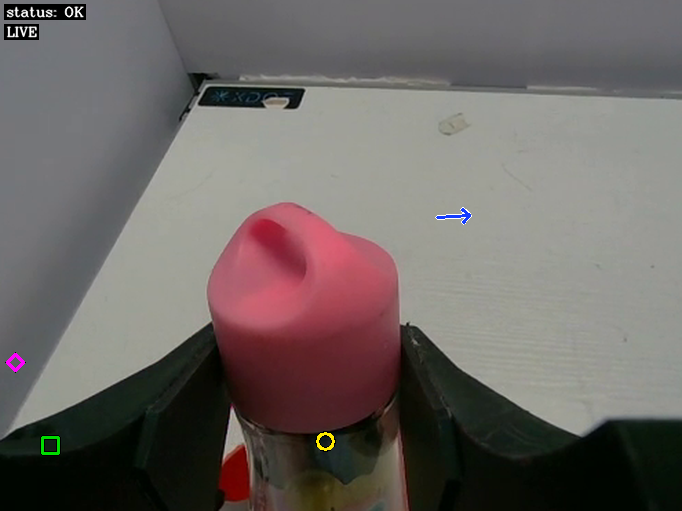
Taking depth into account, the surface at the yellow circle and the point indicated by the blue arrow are 33.6 cm apart.
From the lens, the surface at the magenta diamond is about 40.2 cm away.
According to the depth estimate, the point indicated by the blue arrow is 43.3 cm from the camera.
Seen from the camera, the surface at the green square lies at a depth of 6.5 cm.
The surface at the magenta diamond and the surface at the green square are 40.3 cm apart.
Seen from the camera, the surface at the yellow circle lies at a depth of 12.3 cm.
